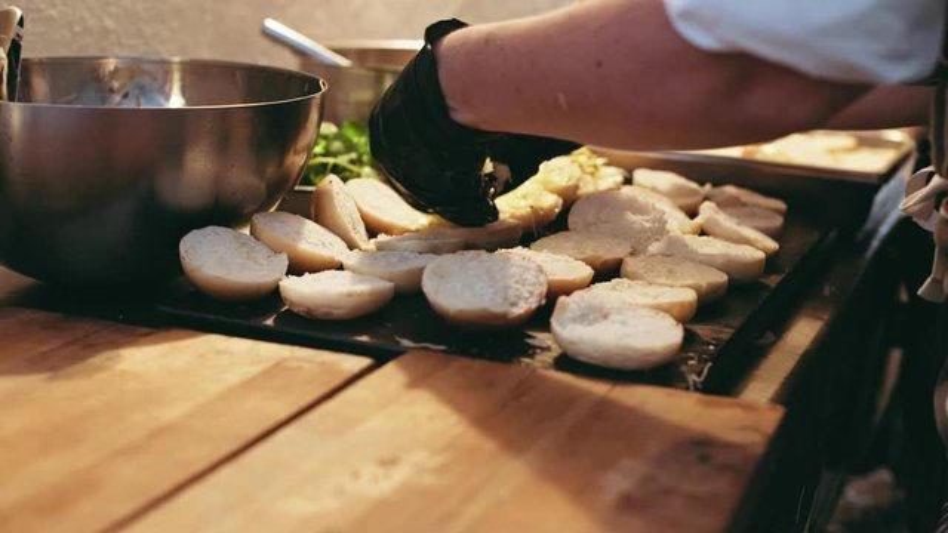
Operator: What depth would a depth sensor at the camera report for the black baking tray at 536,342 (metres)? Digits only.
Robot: 1.26
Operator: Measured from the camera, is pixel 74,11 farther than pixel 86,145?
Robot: yes
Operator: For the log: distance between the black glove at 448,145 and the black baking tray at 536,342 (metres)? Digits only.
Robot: 0.19
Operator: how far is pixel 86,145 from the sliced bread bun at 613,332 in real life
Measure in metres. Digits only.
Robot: 0.42
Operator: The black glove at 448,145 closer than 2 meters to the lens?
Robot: yes
